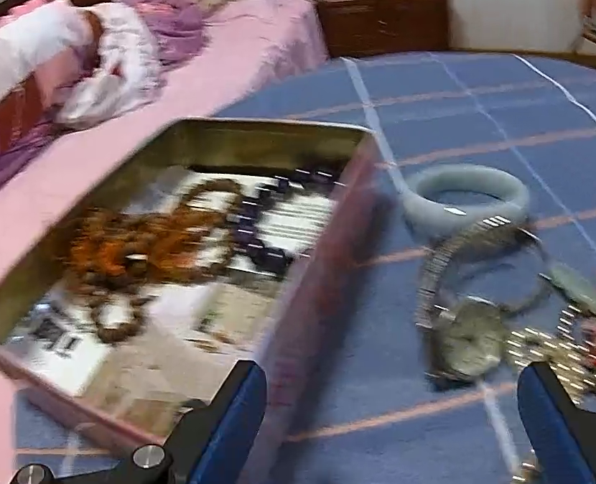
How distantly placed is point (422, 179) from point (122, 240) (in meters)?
0.17

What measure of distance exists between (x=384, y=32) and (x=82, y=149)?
1257 millimetres

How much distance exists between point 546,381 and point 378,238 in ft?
0.51

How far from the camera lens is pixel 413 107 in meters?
0.34

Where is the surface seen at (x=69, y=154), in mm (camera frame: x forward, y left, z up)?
(817, 481, 178)

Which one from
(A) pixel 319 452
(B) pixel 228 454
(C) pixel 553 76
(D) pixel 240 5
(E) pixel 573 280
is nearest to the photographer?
(B) pixel 228 454

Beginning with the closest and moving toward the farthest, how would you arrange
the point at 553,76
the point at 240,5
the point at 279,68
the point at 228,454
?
the point at 228,454 < the point at 553,76 < the point at 279,68 < the point at 240,5

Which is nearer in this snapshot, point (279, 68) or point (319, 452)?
point (319, 452)

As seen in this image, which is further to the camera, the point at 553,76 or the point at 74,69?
the point at 74,69

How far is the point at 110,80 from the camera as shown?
35.80 inches

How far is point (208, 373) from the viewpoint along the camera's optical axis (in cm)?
18.6

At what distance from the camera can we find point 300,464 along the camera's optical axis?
151 millimetres

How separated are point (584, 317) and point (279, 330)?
0.441 feet

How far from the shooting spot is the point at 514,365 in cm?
16.3

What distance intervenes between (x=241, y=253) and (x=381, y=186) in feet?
0.33

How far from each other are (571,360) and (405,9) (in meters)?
1.68

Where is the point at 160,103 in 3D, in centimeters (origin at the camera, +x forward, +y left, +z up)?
(92.3, 31.6, 30.2)

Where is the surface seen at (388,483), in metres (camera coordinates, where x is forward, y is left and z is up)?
(0.138, -0.029, -0.086)

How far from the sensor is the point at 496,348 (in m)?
0.16

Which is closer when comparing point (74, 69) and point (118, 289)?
point (118, 289)

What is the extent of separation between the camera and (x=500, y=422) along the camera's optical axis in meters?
0.15

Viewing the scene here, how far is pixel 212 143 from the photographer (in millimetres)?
297

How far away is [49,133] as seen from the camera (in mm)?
910
